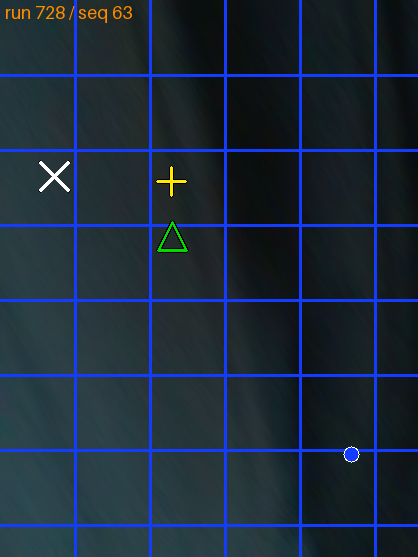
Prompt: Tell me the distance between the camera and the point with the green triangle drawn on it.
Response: 8.3cm

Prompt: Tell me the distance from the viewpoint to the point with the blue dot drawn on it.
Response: 9.2cm

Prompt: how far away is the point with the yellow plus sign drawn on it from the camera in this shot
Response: 8.1cm

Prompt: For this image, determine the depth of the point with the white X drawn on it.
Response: 8.1cm

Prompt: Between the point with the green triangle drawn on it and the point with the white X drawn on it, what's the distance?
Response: 1.5cm

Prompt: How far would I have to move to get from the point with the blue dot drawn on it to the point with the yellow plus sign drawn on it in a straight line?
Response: 4.4cm

